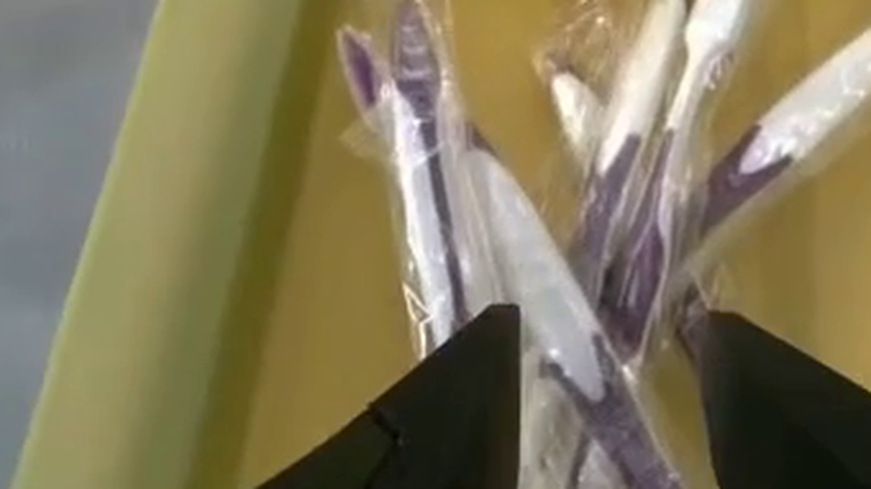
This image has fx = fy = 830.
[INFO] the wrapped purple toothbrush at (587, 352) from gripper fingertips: 2.2 inches
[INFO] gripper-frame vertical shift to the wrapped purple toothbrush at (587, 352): down by 1.0 inches
